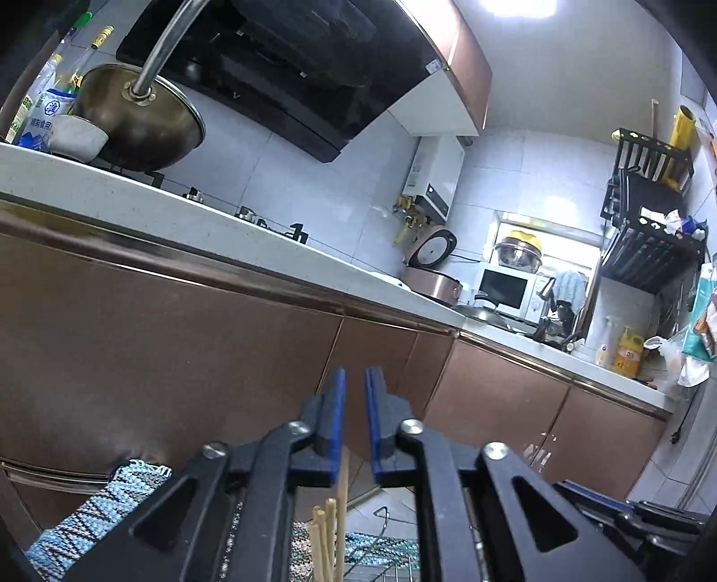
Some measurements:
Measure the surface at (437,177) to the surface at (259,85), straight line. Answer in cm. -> Just about 101.5 cm.
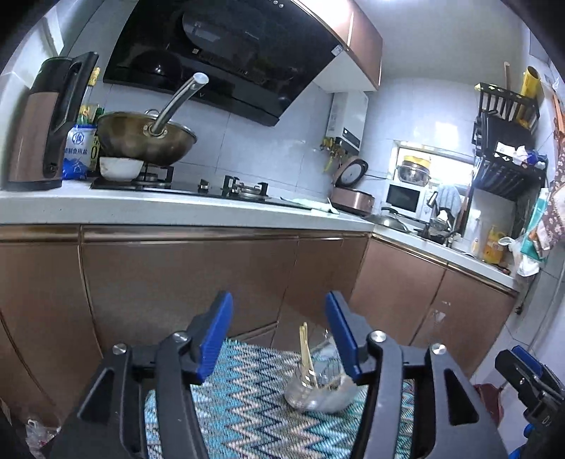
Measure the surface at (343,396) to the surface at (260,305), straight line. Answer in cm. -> Just about 37.4 cm.
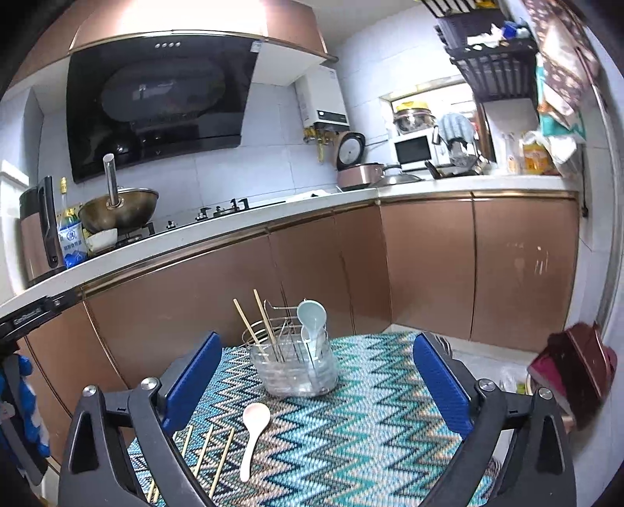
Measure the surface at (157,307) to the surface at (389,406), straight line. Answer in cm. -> Just about 56.1 cm.
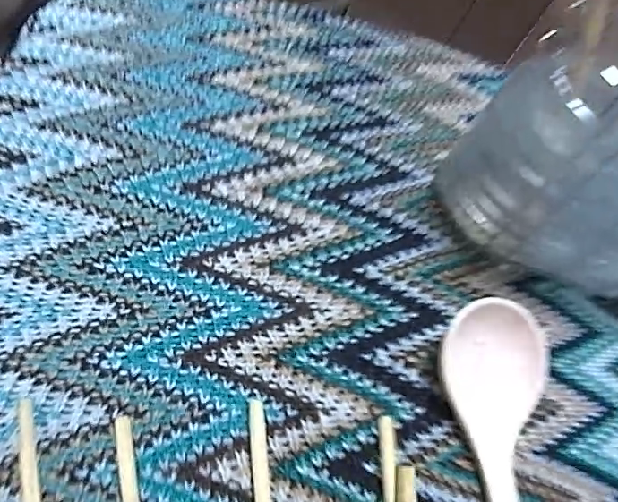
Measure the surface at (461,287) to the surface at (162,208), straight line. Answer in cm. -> Just about 13.3 cm.
